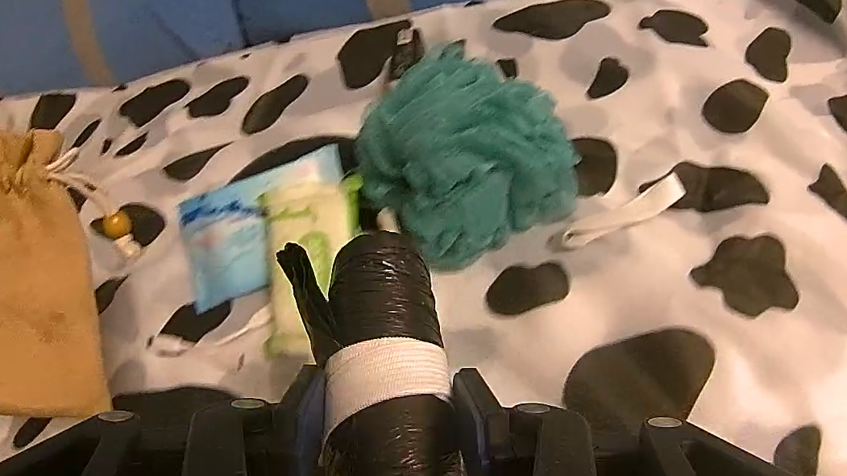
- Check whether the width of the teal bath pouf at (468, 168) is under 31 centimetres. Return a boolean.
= True
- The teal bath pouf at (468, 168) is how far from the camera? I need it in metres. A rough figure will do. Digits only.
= 0.32
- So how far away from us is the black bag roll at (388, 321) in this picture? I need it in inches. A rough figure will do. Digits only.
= 5
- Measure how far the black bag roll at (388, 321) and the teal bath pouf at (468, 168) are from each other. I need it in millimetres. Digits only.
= 194
